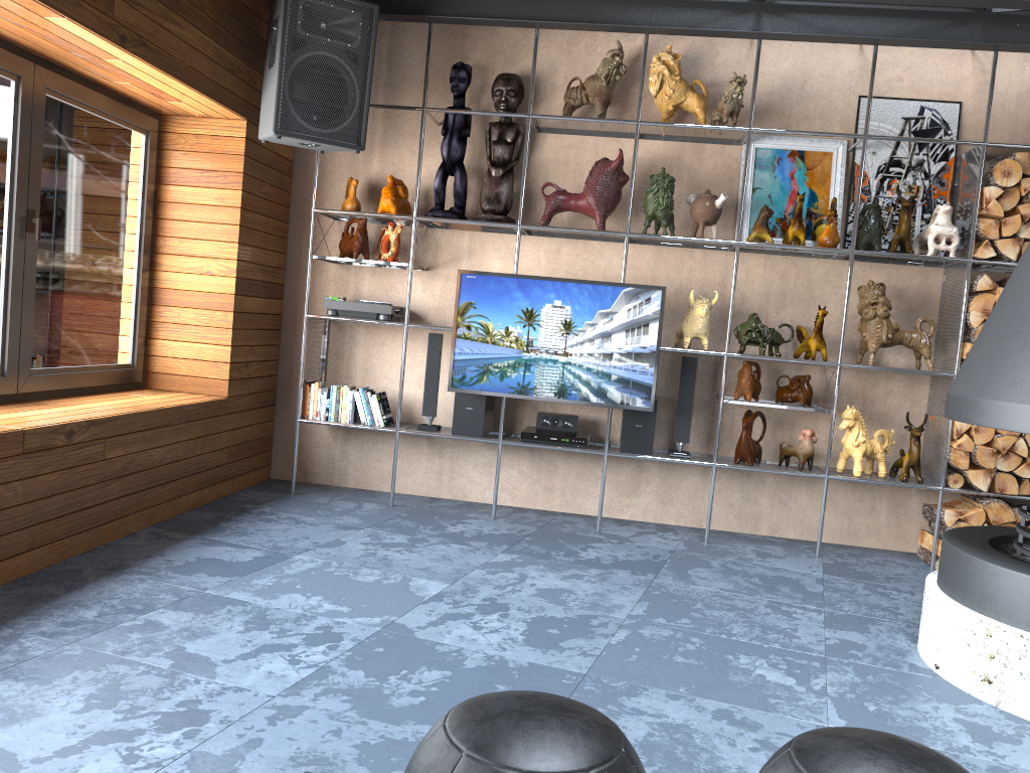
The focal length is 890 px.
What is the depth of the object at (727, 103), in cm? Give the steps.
Endpoints: (740, 75), (722, 125)
Physical size ≈ 27.2 cm
Size in pixels = √((740 - 722)² + (125 - 75)²) = 53 px
Distance = focal length · physical size / size in pixels = 890 · 27.2 / 53 = 456.8 cm
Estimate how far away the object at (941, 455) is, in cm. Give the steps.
Endpoints: (922, 455), (970, 455)
Physical size ≈ 24.5 cm
Size in pixels = 970 - 922 = 48 px
Distance = focal length · physical size / size in pixels = 890 · 24.5 / 48 = 454.3 cm
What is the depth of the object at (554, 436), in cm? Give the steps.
Endpoints: (520, 433), (588, 442)
Physical size ≈ 37.2 cm
Size in pixels = √((588 - 520)² + (442 - 433)²) = 69 px
Distance = focal length · physical size / size in pixels = 890 · 37.2 / 69 = 479.8 cm
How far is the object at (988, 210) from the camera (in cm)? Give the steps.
Endpoints: (976, 215), (1004, 215)
Physical size ≈ 13.9 cm
Size in pixels = 1004 - 976 = 28 px
Distance = focal length · physical size / size in pixels = 890 · 13.9 / 28 = 441.8 cm
